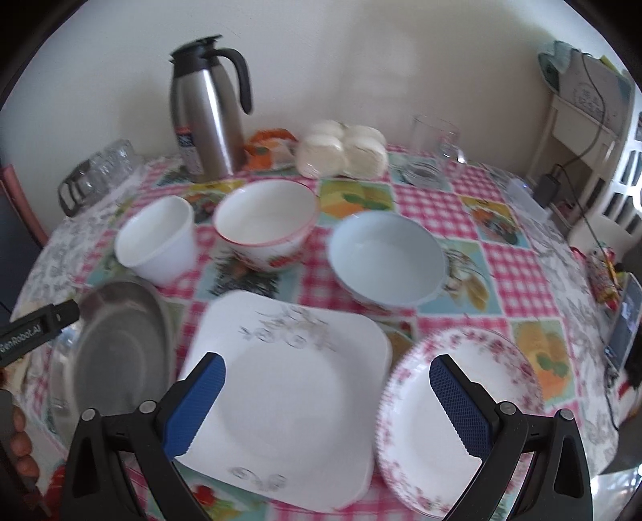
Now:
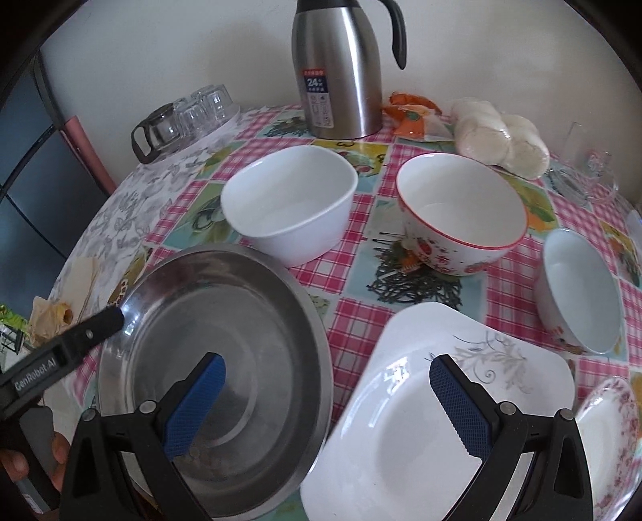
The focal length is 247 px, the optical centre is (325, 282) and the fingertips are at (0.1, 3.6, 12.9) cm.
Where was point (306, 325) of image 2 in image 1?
[162, 320]
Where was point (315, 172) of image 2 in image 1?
[173, 216]
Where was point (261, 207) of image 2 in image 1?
[145, 247]
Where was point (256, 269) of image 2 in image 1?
[139, 290]
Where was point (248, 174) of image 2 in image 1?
[132, 225]
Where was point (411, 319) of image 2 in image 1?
[222, 306]
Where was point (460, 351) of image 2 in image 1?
[266, 323]
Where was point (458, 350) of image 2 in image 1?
[264, 323]
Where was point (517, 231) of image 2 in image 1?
[303, 227]
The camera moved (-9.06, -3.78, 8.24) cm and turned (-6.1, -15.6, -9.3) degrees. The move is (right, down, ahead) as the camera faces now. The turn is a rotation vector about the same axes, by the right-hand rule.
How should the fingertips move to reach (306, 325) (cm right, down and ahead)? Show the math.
In image 1: (162, 320)
Lens distortion: too large to triangulate
Estimated depth: about 16.2 cm
Right of the camera = (x - centre x) * depth / focal length = (306 - 325) * 16.2 / 247 = -1.2 cm
Down from the camera = (y - centre y) * depth / focal length = (325 - 282) * 16.2 / 247 = 2.8 cm
From the fingertips = (right, down, depth) - fingertips = (-1.2, 2.8, 16.2) - (0.1, 3.6, 12.9) = (-1.3, -0.8, 3.3) cm
Is that point where the fingertips would close? no
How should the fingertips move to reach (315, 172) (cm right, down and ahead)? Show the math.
In image 1: (173, 216)
Lens distortion: too large to triangulate
Estimated depth: about 22.4 cm
Right of the camera: about -0.9 cm
Down from the camera: about -10.7 cm
From the fingertips = (right, down, depth) - fingertips = (-0.9, -10.7, 22.4) - (0.1, 3.6, 12.9) = (-1.0, -14.3, 9.5) cm
Is that point where the fingertips would close? no
